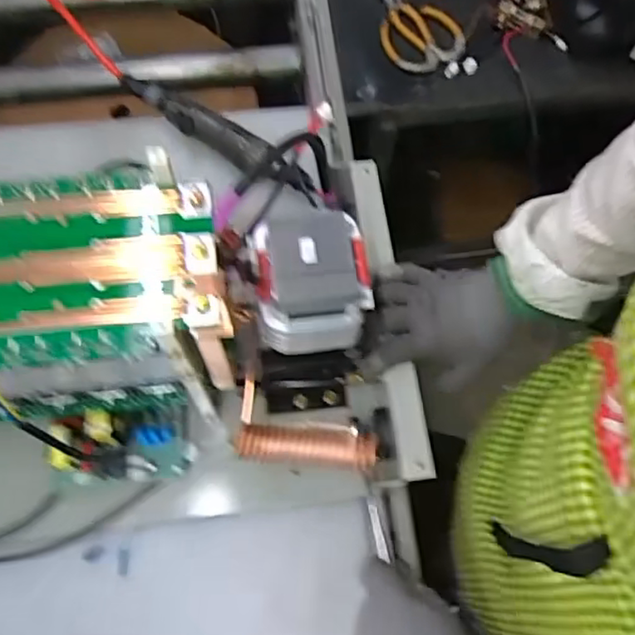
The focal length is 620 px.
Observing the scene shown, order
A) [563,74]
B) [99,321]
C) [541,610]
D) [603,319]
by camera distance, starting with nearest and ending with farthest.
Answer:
[99,321] → [541,610] → [603,319] → [563,74]

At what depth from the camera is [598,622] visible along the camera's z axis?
424 millimetres

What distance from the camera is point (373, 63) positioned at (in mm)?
803

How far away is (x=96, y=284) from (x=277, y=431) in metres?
0.191

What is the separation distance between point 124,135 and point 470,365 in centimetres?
51.7

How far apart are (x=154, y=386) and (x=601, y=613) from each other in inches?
14.37

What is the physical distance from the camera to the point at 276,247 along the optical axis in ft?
1.576

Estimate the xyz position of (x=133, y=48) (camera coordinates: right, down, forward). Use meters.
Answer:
(-0.323, -0.471, 1.089)

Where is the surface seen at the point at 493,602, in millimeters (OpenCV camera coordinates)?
(171, 277, 605)

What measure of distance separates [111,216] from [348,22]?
772 mm

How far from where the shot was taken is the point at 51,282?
41.8 centimetres

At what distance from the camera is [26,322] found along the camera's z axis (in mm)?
404

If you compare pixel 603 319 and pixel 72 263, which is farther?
pixel 603 319

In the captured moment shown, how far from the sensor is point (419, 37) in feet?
2.640

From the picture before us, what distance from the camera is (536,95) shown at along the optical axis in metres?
0.787

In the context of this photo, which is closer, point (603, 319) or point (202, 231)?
point (202, 231)

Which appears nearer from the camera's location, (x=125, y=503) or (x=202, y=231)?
(x=202, y=231)

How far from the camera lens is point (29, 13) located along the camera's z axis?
89.7cm

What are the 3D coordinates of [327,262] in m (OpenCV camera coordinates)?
(0.007, -0.043, 0.486)

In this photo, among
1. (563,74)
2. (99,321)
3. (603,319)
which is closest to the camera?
(99,321)

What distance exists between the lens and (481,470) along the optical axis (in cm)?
65.7

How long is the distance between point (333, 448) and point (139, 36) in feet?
2.885

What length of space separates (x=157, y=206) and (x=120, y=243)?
0.039 m
